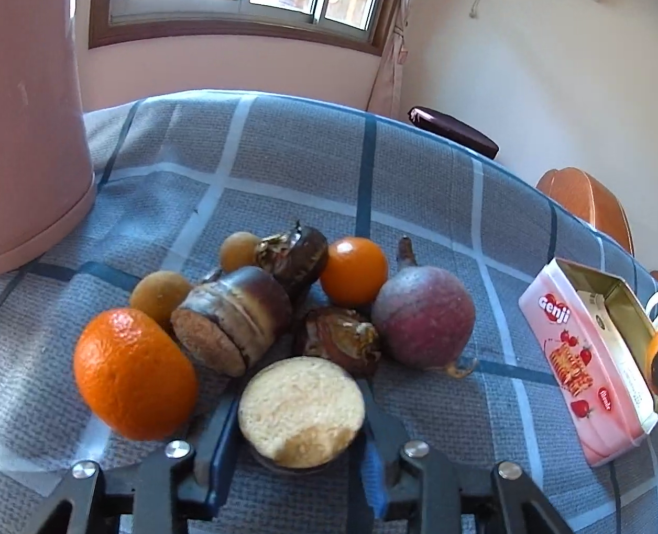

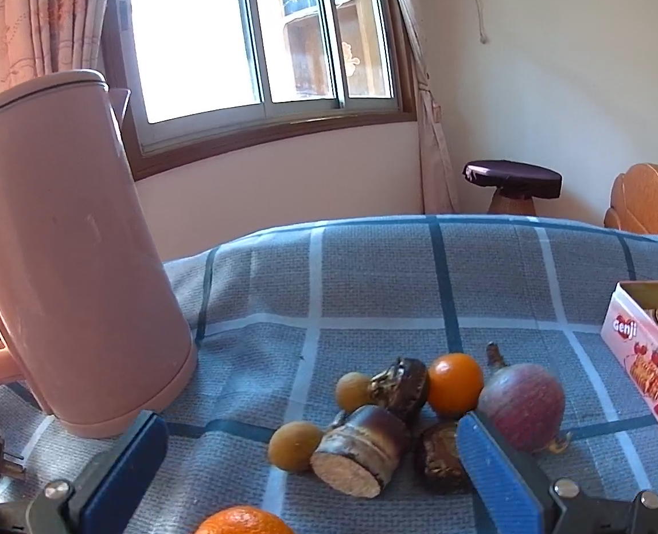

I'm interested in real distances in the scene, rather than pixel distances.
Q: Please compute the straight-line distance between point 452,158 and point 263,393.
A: Around 252.6 cm
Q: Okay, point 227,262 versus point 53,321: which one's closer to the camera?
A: Point 53,321
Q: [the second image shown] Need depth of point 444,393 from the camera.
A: Around 17.3 cm
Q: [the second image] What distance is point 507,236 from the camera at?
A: Around 28.4 cm
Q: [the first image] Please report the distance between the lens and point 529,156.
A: Around 193.0 cm
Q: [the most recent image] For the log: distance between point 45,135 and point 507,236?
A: Around 34.4 cm
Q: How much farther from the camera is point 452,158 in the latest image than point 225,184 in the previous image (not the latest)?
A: 216.3 cm
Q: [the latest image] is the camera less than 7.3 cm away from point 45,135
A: Nope
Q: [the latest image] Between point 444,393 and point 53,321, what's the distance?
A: Around 22.6 cm
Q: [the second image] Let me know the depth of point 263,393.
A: Around 20.5 cm
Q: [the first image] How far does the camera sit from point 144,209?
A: Around 18.1 cm
